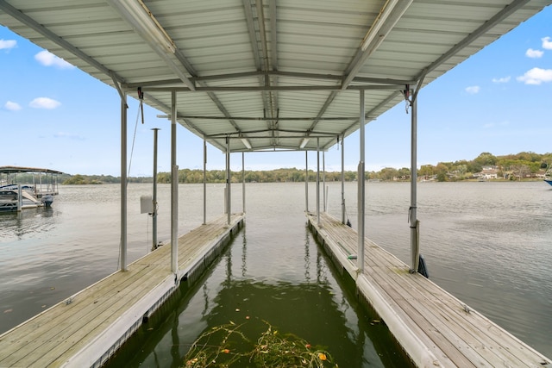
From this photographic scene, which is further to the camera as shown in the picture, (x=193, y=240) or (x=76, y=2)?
(x=193, y=240)

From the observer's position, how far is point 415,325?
2.85m

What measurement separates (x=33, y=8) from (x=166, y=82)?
186 centimetres

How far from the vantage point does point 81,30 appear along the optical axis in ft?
9.11

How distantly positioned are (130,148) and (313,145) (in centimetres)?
756

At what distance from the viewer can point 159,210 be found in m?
19.3

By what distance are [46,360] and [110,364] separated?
70 centimetres

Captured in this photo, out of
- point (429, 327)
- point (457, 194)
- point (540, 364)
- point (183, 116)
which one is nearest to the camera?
point (540, 364)

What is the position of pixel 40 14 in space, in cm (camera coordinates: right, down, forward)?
(-201, -145, 246)

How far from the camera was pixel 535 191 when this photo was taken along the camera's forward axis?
36.4 meters

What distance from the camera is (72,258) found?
300 inches

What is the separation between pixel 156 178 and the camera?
6.95 metres

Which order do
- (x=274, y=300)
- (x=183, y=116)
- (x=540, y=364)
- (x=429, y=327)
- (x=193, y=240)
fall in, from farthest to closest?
(x=193, y=240), (x=183, y=116), (x=274, y=300), (x=429, y=327), (x=540, y=364)

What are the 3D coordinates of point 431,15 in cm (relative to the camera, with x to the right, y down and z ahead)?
(138, -150, 256)

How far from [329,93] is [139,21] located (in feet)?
10.7

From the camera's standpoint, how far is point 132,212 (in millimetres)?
19172

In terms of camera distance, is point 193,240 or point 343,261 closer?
point 343,261

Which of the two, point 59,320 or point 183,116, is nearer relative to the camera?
point 59,320

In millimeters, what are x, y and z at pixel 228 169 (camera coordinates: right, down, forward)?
(-1543, -473, 9297)

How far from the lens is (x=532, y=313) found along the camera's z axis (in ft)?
14.5

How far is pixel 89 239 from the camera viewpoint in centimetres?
1009

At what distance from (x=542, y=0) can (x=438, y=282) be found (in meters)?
5.09

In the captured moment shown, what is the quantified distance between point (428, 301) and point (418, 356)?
1.17 meters
